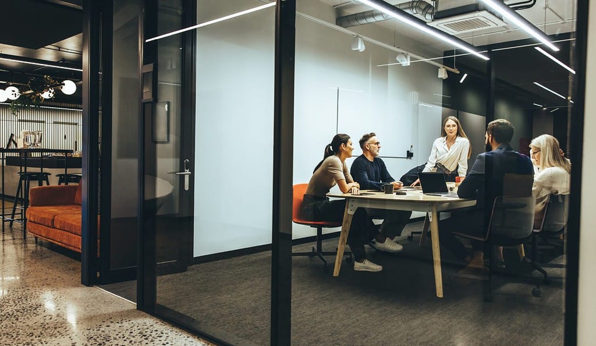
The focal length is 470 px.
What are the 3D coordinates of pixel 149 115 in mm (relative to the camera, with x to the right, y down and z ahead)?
(-1082, -417, 3412)

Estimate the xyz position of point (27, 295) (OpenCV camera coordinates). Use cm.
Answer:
(-218, 98, 378)

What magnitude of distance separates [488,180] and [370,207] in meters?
0.61

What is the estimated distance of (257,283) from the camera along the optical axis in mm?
2611

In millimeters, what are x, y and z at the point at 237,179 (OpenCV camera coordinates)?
(-340, 34, 2645)

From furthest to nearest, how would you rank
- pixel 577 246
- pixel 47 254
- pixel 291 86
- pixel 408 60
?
pixel 47 254, pixel 291 86, pixel 408 60, pixel 577 246

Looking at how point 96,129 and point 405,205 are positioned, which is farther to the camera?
point 96,129

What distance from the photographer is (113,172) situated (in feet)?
13.8

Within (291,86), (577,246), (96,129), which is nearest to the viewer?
(577,246)

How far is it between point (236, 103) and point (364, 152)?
908 millimetres

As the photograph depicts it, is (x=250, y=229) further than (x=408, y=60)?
Yes

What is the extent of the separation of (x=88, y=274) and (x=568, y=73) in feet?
12.7

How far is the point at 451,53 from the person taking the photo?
1.80 m

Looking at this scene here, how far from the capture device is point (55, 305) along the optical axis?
139 inches

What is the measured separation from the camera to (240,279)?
8.68 feet

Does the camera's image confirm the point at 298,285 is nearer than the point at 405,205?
No

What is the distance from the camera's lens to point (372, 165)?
2.10 m

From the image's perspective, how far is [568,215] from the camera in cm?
155

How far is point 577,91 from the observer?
60.1 inches

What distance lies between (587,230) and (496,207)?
281 mm

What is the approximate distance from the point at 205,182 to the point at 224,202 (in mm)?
240

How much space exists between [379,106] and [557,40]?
700 mm

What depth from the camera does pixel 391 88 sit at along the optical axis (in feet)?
6.52
